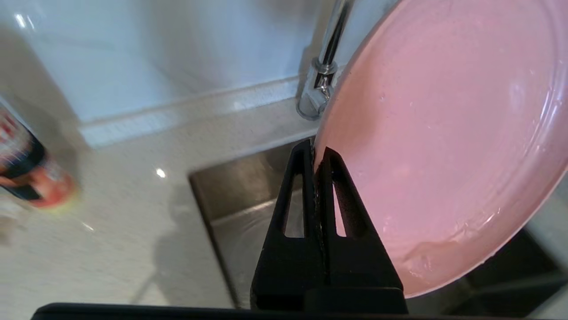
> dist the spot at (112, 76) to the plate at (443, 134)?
405 millimetres
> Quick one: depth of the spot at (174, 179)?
448 millimetres
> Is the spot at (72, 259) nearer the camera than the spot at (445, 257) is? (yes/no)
no
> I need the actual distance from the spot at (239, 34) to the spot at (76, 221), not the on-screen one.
344 millimetres
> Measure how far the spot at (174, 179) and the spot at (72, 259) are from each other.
160 millimetres
